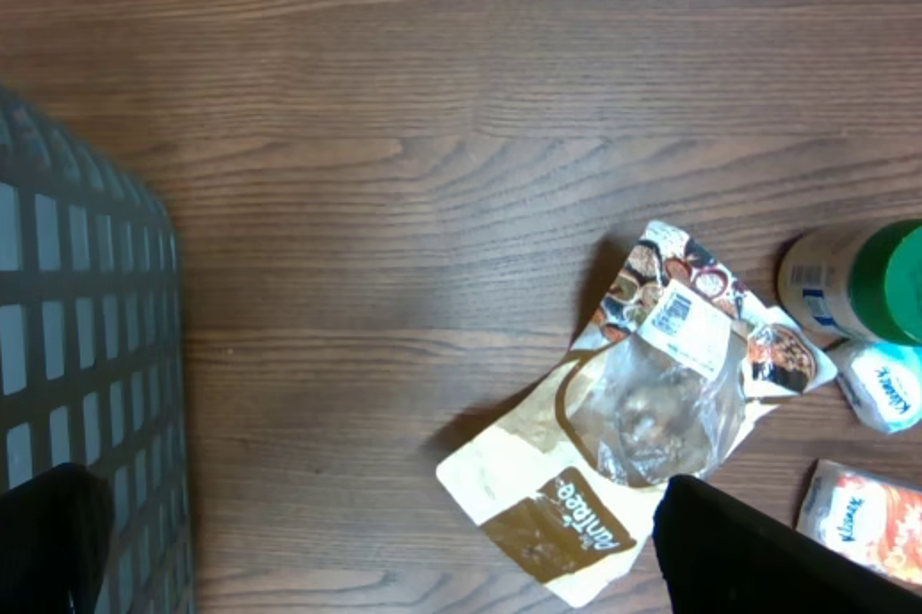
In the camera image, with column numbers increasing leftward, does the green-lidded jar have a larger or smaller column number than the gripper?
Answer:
Smaller
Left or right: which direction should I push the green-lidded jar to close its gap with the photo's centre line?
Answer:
Left
